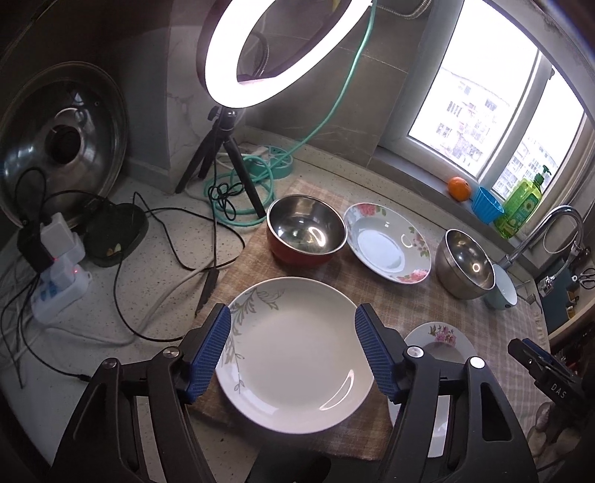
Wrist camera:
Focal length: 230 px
Query: which of point <391, 139> and point <214, 261> does the camera see from farther away
A: point <214, 261>
B: point <391, 139>
Result: B
Query: Give the depth of point <408, 162> relative to the camera.
A: 26.7 cm
B: 58.2 cm
Result: B
Query: Between point <344, 121> and point <214, 261>, how far is it?
A: 84.5 cm
B: 23.0 cm
C: 12.0 cm
D: 44.1 cm
Result: D
Query: Distance of point <408, 162> relative to point <353, 358>?
A: 34.9 cm
B: 57.8 cm
Result: B
Query: Say whether point <353, 358> sits closer to the lens than point <344, 121> does.
A: No
B: Yes
Result: B
